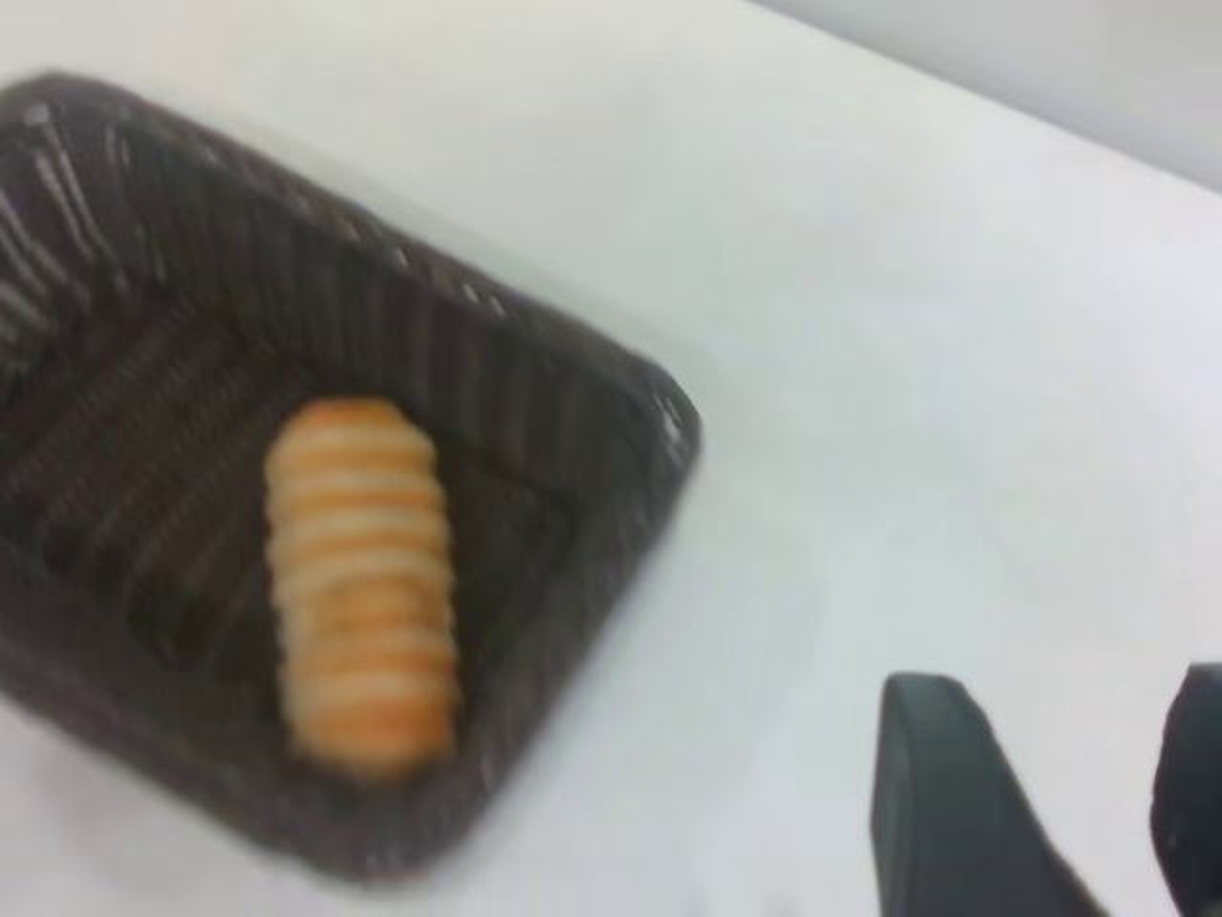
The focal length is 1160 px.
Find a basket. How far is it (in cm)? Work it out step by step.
Position in the image: (575, 402)
Endpoints: (101, 750), (380, 219)
Span in pixels = √((380 − 101)² + (750 − 219)²) = 600 px
True span ≈ 19.5 cm
Distance = focal length × true span ÷ span in pixels = 1160 × 19.5 ÷ 600 = 37.7 cm
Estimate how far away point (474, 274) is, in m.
0.403
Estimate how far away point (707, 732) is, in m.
0.447
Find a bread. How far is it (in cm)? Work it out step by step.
Position in the image: (359, 575)
Endpoints: (271, 597), (454, 580)
Span in pixels = √((454 − 271)² + (597 − 580)²) = 184 px
True span ≈ 6.3 cm
Distance = focal length × true span ÷ span in pixels = 1160 × 6.3 ÷ 184 = 39.7 cm
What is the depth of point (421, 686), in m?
0.381
